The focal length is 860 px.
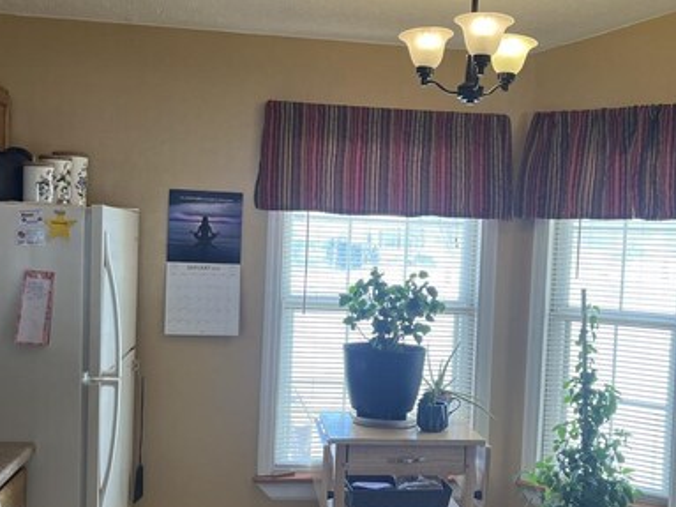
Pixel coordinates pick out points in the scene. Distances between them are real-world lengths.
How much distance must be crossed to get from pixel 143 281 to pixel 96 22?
3.48 ft

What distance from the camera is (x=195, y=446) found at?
11.9ft

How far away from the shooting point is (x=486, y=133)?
12.0 ft

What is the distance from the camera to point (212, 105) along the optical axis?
361 cm

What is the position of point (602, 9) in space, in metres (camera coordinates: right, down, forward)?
(1.02, -0.94, 3.33)

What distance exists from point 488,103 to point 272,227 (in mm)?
1065

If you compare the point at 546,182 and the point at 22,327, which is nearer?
the point at 22,327

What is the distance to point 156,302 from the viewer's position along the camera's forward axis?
3569 mm

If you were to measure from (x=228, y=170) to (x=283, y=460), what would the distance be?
1261 mm

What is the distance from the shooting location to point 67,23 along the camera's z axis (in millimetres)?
3525

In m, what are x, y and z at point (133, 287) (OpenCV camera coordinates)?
(-0.79, 0.13, 3.35)

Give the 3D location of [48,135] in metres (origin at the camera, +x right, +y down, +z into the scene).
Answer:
(-1.16, -0.47, 3.52)

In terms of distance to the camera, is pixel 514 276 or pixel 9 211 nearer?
pixel 9 211

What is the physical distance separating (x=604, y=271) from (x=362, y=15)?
4.71ft

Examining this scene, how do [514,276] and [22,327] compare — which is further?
[514,276]

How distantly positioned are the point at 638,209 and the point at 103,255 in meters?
2.02

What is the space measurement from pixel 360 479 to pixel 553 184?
145 cm

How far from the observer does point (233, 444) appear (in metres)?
3.64

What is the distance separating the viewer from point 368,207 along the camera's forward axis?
3.61m

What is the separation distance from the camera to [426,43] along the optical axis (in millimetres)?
2449

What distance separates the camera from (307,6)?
3398mm
